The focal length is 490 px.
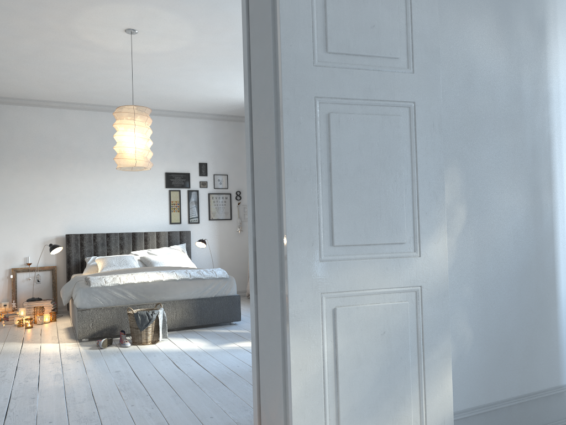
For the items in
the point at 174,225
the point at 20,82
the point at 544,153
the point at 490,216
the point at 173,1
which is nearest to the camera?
the point at 490,216

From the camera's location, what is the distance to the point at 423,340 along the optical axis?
190 centimetres

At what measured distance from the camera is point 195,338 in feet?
15.4

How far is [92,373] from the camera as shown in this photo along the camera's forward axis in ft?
11.8

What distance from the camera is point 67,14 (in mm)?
3996

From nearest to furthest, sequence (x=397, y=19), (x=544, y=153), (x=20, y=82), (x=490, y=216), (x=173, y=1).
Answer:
1. (x=397, y=19)
2. (x=490, y=216)
3. (x=544, y=153)
4. (x=173, y=1)
5. (x=20, y=82)

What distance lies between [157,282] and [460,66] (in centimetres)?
370

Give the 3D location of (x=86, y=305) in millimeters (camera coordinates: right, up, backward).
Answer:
(-1874, -802, -4673)

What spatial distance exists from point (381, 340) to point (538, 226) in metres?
1.16

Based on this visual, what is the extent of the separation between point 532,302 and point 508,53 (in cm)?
122

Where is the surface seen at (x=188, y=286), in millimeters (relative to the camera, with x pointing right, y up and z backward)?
(-977, -678, -5082)

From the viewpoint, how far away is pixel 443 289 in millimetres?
1931

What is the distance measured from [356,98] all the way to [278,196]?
48cm

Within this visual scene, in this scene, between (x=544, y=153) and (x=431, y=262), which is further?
(x=544, y=153)

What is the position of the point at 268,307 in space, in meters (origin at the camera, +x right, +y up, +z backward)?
(-0.06, -0.34, -1.91)

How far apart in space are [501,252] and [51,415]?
2.57 metres

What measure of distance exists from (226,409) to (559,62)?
259cm

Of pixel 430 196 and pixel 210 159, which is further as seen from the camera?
pixel 210 159

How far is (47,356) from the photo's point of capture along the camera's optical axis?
13.7ft

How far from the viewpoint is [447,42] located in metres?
2.21

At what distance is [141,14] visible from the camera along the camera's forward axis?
403 cm

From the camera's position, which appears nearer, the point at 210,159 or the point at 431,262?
the point at 431,262

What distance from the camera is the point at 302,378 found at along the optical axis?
175cm
